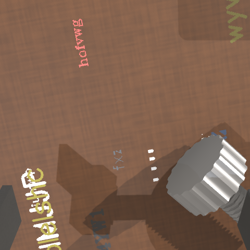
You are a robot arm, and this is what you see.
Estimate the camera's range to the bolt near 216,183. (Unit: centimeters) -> 12.4 cm
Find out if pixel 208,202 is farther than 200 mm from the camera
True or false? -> False
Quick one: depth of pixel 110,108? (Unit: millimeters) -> 155 mm
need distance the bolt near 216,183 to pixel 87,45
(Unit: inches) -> 3.6 in
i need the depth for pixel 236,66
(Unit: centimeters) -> 15.5 cm
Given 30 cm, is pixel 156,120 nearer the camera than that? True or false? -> True
